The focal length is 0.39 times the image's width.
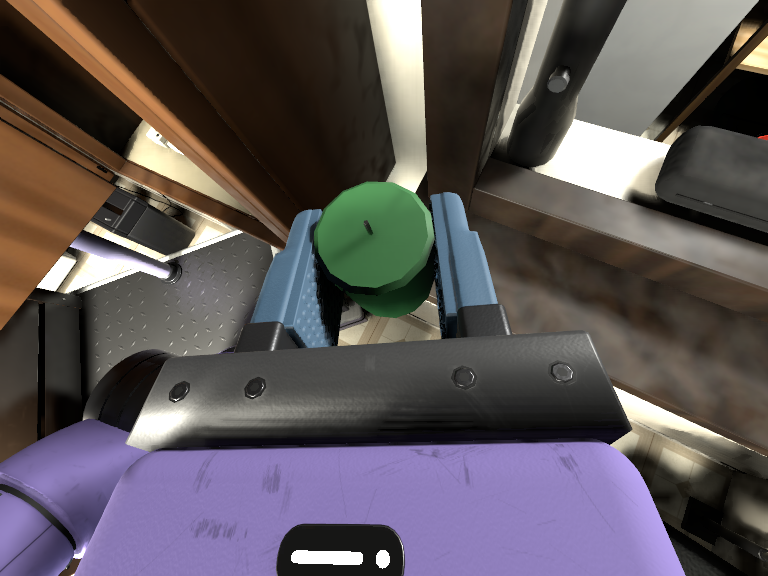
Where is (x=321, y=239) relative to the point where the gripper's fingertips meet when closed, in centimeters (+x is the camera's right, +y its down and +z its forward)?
(-2.0, 0.4, -2.6)

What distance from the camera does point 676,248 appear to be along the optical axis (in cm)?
24.3

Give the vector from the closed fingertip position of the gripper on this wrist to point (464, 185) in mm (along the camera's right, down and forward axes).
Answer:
(72, -71, 154)

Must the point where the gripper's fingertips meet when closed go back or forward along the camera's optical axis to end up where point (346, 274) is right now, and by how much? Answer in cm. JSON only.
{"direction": "back", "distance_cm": 3.1}

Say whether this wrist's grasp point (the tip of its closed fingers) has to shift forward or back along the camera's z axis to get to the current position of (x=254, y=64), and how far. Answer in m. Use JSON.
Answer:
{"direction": "forward", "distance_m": 0.024}

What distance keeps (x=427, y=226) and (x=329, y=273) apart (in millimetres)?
34

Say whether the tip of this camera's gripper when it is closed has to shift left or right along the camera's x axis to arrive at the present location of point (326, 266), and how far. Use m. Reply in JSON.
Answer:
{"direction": "left", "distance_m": 0.018}

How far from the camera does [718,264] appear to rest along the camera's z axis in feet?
0.774

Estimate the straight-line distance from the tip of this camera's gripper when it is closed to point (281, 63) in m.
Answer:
0.118

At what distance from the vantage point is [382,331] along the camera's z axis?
5.099ft

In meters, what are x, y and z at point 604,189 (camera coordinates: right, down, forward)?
(0.189, -0.084, 0.273)

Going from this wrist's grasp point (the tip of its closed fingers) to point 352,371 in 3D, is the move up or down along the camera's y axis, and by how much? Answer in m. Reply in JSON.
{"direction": "down", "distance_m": 0.037}

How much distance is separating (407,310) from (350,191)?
0.179 ft

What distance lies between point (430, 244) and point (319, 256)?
3.5cm

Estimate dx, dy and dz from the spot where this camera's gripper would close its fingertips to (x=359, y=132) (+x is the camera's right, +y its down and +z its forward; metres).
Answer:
(-0.020, -0.110, 0.136)

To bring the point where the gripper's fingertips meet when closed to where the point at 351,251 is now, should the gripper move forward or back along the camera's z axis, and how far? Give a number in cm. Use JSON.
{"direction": "back", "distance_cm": 2.9}

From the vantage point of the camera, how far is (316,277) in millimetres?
106

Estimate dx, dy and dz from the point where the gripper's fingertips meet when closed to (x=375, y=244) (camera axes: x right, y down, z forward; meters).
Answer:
(-0.002, 0.006, -0.030)

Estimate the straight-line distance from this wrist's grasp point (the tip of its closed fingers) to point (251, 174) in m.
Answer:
0.100

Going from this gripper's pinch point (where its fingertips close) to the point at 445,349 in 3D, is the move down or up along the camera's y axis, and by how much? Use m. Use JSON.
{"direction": "down", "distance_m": 0.032}
